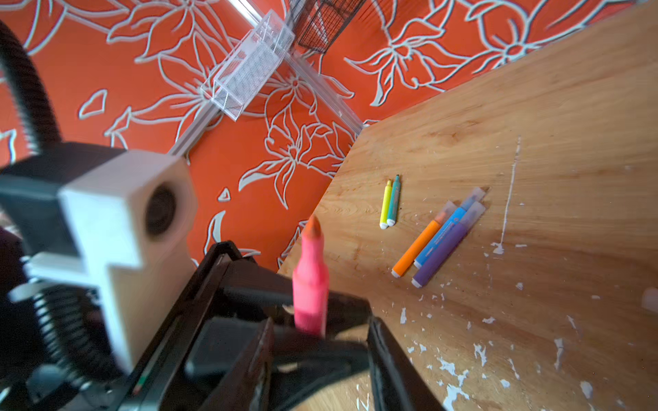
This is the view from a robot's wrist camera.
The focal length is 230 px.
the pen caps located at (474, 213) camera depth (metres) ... 0.31
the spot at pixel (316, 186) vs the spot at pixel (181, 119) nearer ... spot at pixel (181, 119)
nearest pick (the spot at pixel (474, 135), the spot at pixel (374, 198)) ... spot at pixel (474, 135)
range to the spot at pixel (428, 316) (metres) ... 0.28
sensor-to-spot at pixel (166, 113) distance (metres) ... 0.64
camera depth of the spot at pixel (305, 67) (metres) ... 0.79
